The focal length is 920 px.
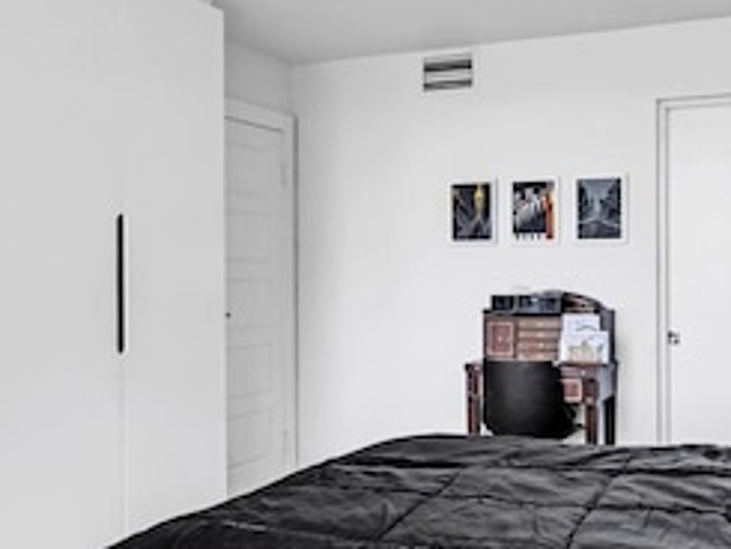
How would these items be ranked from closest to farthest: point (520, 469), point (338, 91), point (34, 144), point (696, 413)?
point (520, 469) < point (34, 144) < point (696, 413) < point (338, 91)

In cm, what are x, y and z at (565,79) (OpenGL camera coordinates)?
(106, 102, -476)

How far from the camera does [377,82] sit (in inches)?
208

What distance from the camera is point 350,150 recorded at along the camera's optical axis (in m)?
5.37

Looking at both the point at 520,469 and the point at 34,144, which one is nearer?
the point at 520,469

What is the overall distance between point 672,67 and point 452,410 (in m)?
2.14

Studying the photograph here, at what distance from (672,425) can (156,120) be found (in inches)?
113

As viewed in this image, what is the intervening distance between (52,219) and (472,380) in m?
2.27

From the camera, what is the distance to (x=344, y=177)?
5394 mm

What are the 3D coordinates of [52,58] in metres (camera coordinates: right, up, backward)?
(-1.08, 0.75, -3.25)

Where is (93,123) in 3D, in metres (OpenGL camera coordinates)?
(-0.98, 0.55, -3.42)

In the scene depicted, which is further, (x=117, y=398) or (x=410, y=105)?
(x=410, y=105)

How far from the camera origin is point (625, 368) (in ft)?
15.2

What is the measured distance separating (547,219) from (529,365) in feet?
2.97

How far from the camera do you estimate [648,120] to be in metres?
4.55

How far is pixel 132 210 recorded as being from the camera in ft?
11.8

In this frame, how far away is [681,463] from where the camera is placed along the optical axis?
221cm

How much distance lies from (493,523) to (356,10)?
314 cm

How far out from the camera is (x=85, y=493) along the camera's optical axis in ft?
11.1

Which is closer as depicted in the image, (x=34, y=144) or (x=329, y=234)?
(x=34, y=144)

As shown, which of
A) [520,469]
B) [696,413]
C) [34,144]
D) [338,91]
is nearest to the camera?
[520,469]

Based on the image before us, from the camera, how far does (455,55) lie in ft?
16.6

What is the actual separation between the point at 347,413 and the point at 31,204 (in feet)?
8.73
